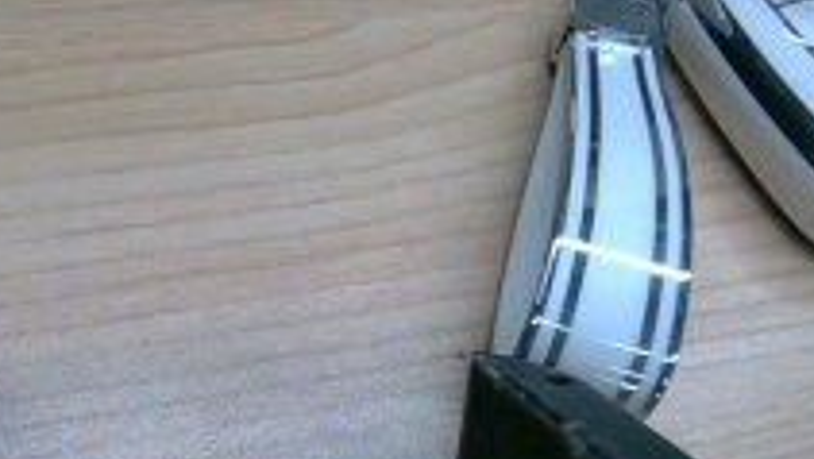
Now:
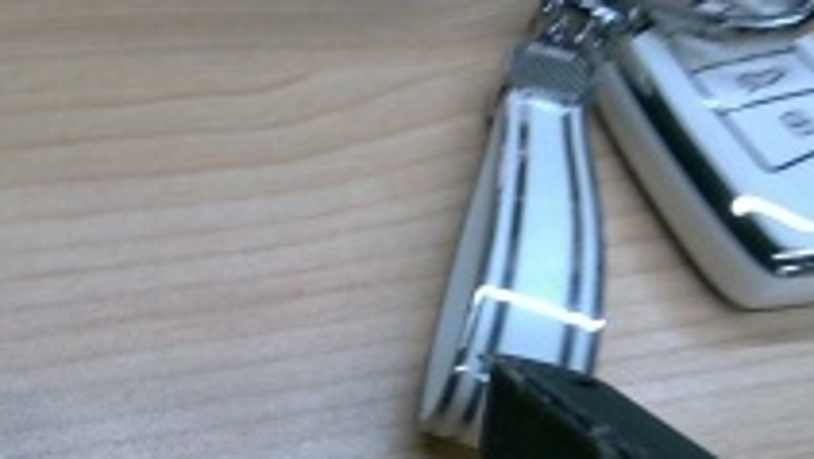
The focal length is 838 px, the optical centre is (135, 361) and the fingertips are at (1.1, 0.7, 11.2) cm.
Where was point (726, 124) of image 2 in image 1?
out of view
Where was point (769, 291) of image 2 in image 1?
out of view
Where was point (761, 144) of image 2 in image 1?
out of view
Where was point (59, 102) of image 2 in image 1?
[97, 55]
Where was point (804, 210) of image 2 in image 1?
out of view
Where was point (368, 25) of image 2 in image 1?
out of view
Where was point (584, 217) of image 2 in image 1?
[665, 163]
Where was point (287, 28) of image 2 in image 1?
out of view
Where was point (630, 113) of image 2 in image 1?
[708, 53]
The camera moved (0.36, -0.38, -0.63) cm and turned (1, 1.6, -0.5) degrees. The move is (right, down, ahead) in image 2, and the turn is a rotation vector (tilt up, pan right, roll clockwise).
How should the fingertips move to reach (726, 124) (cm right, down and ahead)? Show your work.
Same point in image 1: out of view, so can't triangulate
Depth by eye ≈ 13.7 cm
Right of the camera = (x − centre x) × depth / focal length = (726 − 135) × 13.7 / 838 = 9.7 cm
Down from the camera = (y − centre y) × depth / focal length = (124 − 361) × 13.7 / 838 = -3.9 cm
From the fingertips = (right, down, depth) − fingertips = (9.7, -3.9, 13.7) − (1.1, 0.7, 11.2) = (8.6, -4.6, 2.5) cm
Would the fingertips close on that exact spot? no
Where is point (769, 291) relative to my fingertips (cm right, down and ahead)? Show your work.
Same point in image 1: out of view, so can't triangulate
Depth by eye ≈ 13.0 cm
Right of the camera ≈ 10.0 cm
Down from the camera ≈ -1.1 cm
From the fingertips = (right, down, depth) − fingertips = (10.0, -1.1, 13.0) − (1.1, 0.7, 11.2) = (8.9, -1.8, 1.8) cm
Would the fingertips close on that exact spot? no
